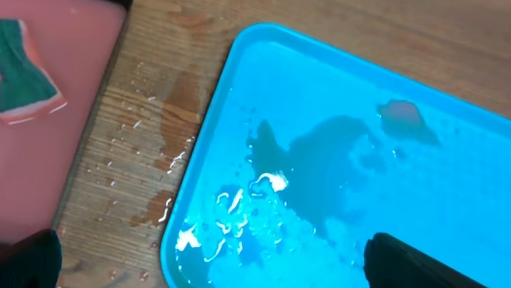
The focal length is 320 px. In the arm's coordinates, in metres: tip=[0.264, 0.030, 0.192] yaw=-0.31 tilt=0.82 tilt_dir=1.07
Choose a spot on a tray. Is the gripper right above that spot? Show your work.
Tray: at (343, 154)
Spot straight below the gripper: (168, 246)
Offset right in the picture ≈ 0.179 m
Offset up in the picture ≈ 0.095 m
Picture right, in the arm's axes = (cos(yaw), sin(yaw)) = (cos(-0.31), sin(-0.31)) = (0.952, -0.305)
Picture up, in the arm's axes = (-sin(yaw), cos(yaw)) = (0.305, 0.952)
Move = offset right × picture right + offset up × picture up = 0.179 × (0.952, -0.305) + 0.095 × (0.305, 0.952) = (0.199, 0.036) m
Goal = tip + move = (0.264, 0.030) + (0.199, 0.036) = (0.463, 0.066) m
Distance to move = √(0.199² + 0.036²) = 0.202 m
Lined up (within 0.02 m)? 0.202 ≥ 0.02, so no
